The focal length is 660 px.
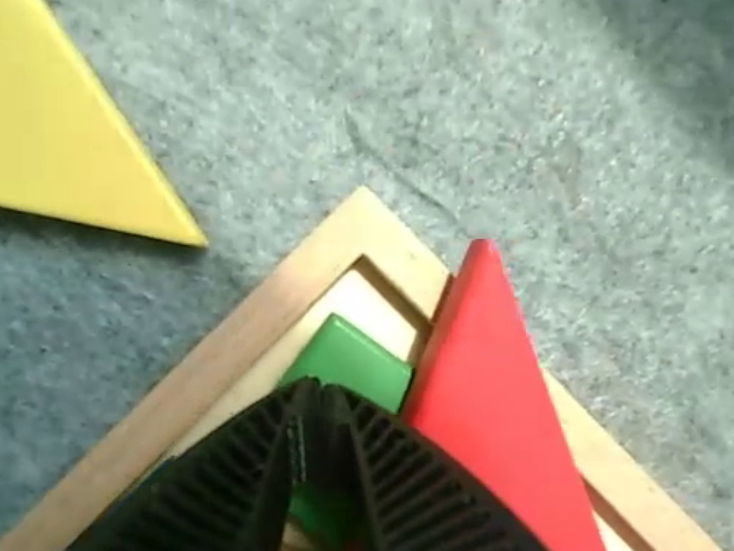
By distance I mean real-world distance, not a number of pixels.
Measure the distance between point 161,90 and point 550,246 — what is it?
8.4 cm

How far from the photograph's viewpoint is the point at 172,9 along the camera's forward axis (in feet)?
0.42

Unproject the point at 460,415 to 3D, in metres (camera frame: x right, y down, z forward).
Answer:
(0.016, 0.024, 0.114)

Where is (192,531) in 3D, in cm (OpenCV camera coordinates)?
(-2.2, 3.3, 8.5)

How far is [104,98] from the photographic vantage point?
11.9cm

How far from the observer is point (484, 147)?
5.33 inches

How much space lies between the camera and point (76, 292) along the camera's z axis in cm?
12.8

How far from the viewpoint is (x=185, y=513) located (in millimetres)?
89

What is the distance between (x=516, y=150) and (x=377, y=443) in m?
0.07

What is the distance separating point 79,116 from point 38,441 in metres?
0.06

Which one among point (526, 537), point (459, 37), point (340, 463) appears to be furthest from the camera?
point (459, 37)

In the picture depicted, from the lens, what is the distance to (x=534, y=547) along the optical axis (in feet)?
0.28

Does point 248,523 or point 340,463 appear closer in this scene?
point 248,523

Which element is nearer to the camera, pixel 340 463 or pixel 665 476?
pixel 340 463

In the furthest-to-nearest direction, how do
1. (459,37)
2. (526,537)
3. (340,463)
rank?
(459,37), (340,463), (526,537)

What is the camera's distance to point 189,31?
129 mm

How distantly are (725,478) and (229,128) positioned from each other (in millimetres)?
127

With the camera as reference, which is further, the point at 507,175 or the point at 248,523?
the point at 507,175

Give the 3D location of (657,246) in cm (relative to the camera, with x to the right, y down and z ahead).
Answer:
(6.1, -0.6, 14.0)

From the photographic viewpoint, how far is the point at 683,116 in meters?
0.14

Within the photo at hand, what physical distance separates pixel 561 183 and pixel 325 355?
60 millimetres

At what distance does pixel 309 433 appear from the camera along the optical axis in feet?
0.37

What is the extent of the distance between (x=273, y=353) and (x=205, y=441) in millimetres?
28
